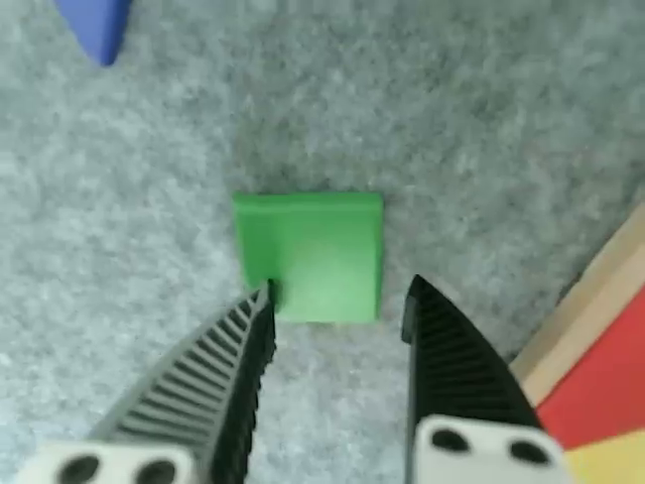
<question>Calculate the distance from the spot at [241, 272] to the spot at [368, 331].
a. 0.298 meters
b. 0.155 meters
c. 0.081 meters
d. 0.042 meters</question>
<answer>d</answer>
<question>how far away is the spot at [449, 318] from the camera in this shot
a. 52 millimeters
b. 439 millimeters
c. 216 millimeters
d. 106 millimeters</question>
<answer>d</answer>
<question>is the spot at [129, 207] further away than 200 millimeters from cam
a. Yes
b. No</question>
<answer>b</answer>
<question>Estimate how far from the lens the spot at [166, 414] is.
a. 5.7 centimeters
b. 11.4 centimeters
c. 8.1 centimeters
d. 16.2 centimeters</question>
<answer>c</answer>
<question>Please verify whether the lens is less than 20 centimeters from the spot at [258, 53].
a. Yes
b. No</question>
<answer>a</answer>
